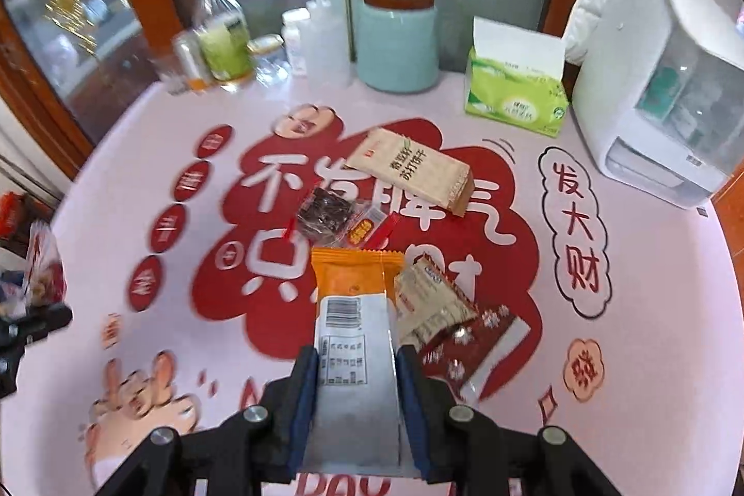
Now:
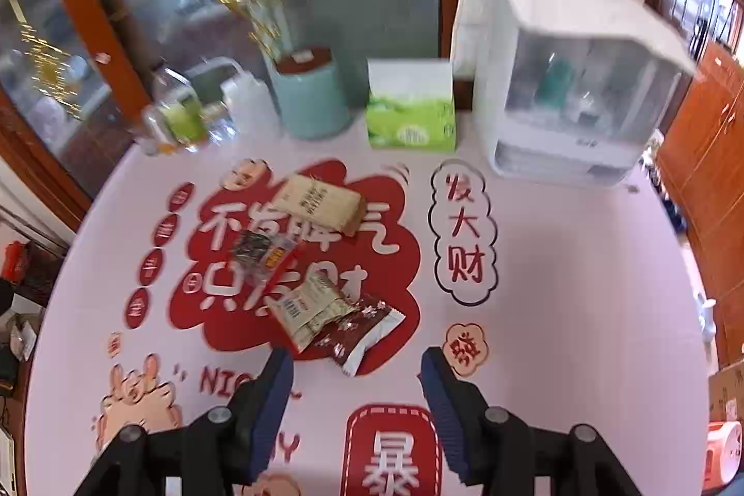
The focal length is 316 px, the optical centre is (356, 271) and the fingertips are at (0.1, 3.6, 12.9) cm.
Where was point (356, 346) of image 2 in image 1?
[481, 364]
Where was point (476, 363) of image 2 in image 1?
[594, 386]
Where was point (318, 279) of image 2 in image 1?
[426, 269]
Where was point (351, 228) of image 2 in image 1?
[459, 206]
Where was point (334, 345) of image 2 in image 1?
[448, 361]
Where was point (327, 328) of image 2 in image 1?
[438, 338]
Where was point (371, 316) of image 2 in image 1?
[494, 325]
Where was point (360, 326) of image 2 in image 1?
[484, 338]
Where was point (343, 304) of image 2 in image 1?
[463, 307]
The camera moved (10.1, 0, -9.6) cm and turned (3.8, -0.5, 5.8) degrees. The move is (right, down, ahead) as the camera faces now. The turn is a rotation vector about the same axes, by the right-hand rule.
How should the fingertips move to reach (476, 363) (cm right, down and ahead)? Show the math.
Match in image 1: (594, 386)
Lens distortion: too large to triangulate
Depth by eye: about 29.6 cm
Right of the camera: about 12.3 cm
Down from the camera: about 9.4 cm
From the fingertips = (right, down, depth) - fingertips = (12.3, 9.4, 29.6) - (0.1, 3.6, 12.9) = (12.2, 5.8, 16.7) cm
Would closing now pinch that exact spot? no
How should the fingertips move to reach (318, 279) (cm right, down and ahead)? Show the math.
Match in image 1: (426, 269)
Lens distortion: small
Corrected for the turn = (426, 269) rotated by (-3.8, 0.5, -5.8) degrees = (429, 283)
Shift in x = 429 - 318 = 111 px
Pixels from centre = 429 - 356 = 73 px
Depth = (focal length * move right - pixels from centre * move ahead) / shift = (316 * 10.1 - 73 * (-9.6)) / 111 = (3191.6 - (-700.8)) / 111 = 3892.4 / 111 = 35.1 cm
Right of the camera = (x - centre x) * depth / focal length = (318 - 356) * 35.1 / 316 = -4.2 cm
Down from the camera = (y - centre y) * depth / focal length = (279 - 271) * 35.1 / 316 = 0.9 cm
From the fingertips = (right, down, depth) - fingertips = (-4.2, 0.9, 35.1) - (0.1, 3.6, 12.9) = (-4.3, -2.7, 22.2) cm
Would closing now pinch that exact spot? no
